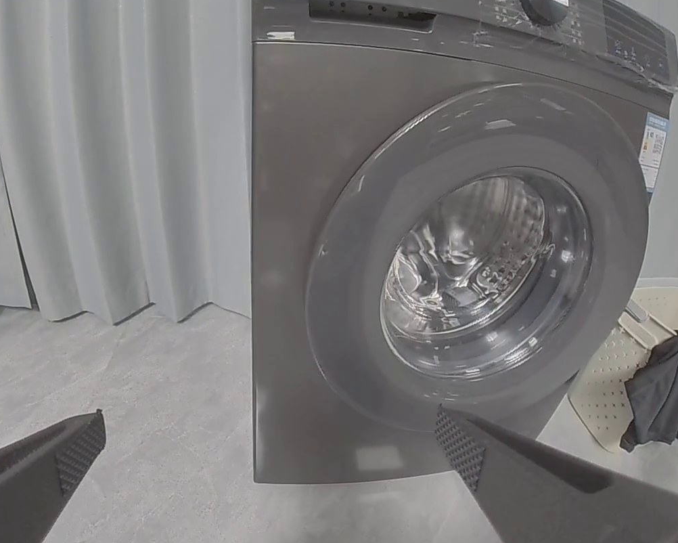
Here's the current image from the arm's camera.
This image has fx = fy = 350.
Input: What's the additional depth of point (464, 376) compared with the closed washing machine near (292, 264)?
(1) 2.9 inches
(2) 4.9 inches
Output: 2
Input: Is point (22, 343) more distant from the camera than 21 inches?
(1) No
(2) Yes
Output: 2
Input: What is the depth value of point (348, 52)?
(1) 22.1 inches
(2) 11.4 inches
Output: 2
